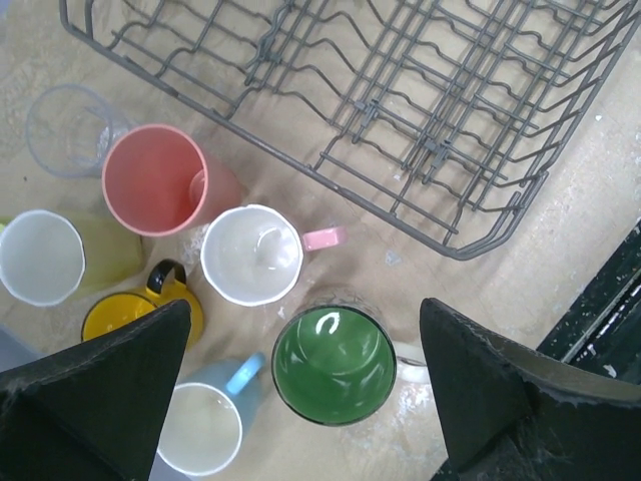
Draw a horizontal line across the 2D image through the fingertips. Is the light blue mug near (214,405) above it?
no
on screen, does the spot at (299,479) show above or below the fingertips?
below
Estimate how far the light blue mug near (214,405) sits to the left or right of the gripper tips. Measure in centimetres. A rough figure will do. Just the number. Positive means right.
-10
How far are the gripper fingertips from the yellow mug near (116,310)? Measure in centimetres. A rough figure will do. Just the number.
30
